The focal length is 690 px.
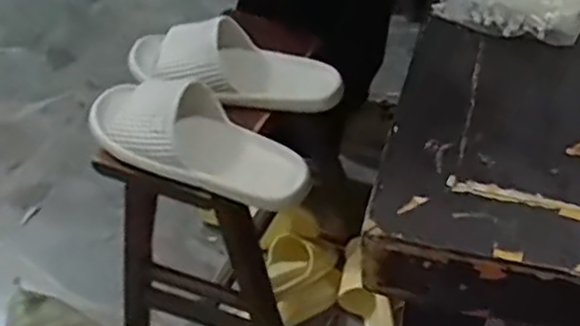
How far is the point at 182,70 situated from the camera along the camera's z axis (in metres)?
0.972

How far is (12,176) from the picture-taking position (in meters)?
1.685

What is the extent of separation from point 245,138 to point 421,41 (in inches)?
18.21

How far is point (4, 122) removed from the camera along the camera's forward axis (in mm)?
1739

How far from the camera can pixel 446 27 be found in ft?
1.492

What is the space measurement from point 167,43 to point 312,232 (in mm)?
563

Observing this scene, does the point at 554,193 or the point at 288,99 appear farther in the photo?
the point at 288,99

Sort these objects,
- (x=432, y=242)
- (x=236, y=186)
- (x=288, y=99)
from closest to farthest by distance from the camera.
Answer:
(x=432, y=242), (x=236, y=186), (x=288, y=99)

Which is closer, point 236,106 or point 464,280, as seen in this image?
point 464,280

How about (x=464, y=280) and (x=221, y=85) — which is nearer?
(x=464, y=280)

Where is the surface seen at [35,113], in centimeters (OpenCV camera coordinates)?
(-58.5, -10.9, 180.5)

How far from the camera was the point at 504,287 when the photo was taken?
0.348 metres

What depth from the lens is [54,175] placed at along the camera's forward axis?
1726 millimetres

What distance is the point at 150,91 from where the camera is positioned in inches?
34.62

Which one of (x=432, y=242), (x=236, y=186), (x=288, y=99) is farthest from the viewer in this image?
(x=288, y=99)

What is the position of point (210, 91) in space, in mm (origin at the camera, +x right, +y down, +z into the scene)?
(-94, -88, 923)

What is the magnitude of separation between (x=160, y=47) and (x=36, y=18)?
1.306 metres

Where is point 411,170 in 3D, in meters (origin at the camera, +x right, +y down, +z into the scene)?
(0.068, 0.004, 0.378)

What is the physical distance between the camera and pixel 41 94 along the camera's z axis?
196.9 cm

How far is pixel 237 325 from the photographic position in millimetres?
1140

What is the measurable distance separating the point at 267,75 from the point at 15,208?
0.909 metres

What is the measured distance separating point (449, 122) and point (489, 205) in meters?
0.063

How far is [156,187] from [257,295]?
0.284m
